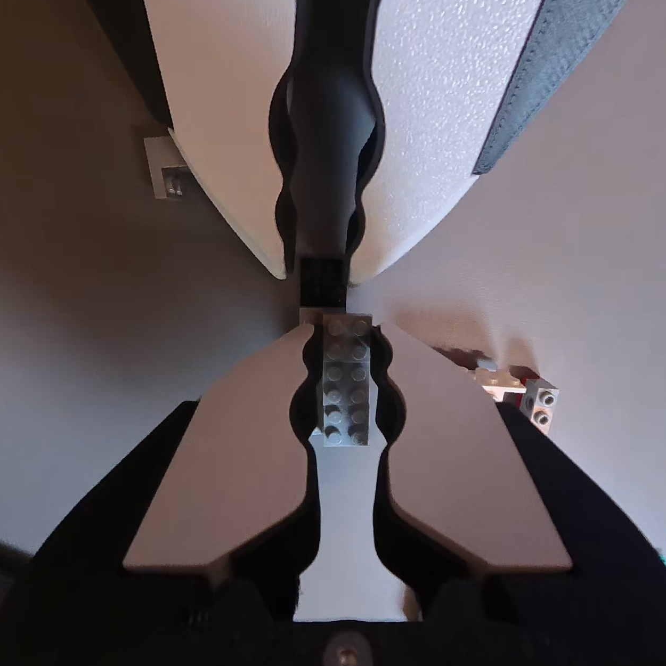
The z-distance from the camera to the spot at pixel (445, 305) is 15.7 centimeters.
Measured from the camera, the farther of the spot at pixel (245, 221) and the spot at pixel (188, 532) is the spot at pixel (245, 221).
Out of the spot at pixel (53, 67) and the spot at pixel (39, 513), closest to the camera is the spot at pixel (53, 67).
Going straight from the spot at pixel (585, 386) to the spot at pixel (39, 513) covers 22.1 centimeters.
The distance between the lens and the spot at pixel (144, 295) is 15.1 centimeters.
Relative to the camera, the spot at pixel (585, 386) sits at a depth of 16.7 centimeters.
